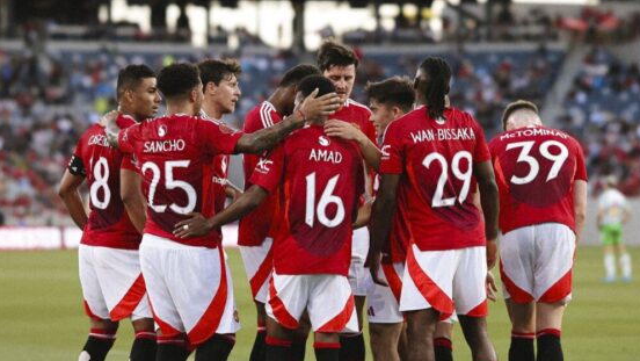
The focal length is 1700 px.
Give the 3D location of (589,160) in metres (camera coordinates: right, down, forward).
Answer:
(10.40, -0.76, 65.46)

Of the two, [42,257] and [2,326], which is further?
[42,257]

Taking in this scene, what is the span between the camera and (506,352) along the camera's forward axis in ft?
63.0

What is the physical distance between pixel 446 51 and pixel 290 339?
67016mm

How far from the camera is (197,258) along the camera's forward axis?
1112 cm

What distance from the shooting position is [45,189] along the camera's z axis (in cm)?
6266

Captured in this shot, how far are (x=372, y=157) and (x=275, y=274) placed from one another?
3.25 feet

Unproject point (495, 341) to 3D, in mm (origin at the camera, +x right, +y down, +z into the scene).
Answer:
(2149, 1971, 20829)

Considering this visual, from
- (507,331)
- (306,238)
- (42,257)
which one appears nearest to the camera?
(306,238)

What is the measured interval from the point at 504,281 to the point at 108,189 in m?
2.87

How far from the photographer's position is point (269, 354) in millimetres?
11082

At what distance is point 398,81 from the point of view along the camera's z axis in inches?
461

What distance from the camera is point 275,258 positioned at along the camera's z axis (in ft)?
36.2

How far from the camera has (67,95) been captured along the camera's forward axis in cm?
7141

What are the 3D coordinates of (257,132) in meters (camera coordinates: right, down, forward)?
(-0.40, -0.31, 10.96)

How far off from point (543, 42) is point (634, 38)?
413 centimetres

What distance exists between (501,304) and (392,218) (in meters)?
18.5

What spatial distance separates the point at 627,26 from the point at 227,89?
218 feet

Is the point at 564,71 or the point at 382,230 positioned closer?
the point at 382,230

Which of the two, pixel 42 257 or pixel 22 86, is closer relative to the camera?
pixel 42 257

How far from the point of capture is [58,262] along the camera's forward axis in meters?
46.1

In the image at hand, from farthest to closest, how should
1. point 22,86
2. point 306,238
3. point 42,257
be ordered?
point 22,86
point 42,257
point 306,238

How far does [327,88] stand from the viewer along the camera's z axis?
1086 cm
